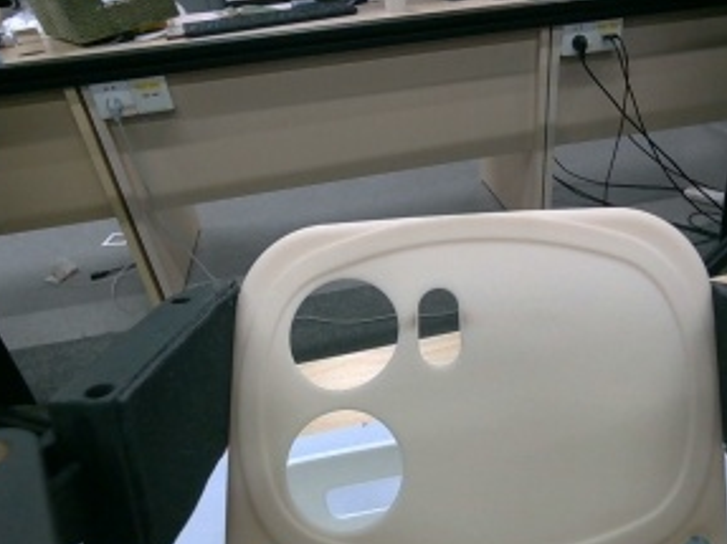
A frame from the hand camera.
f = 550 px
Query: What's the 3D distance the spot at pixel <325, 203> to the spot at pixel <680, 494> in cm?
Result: Around 220.1 centimetres.
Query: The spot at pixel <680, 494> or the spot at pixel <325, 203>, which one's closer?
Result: The closer one is the spot at pixel <680, 494>.
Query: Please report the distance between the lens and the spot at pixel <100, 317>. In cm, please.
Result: Roughly 176.3 centimetres from the viewpoint.
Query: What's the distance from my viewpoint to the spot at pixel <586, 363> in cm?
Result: 9.0 centimetres.
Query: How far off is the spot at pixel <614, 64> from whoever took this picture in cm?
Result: Somewhere near 143.0 centimetres.
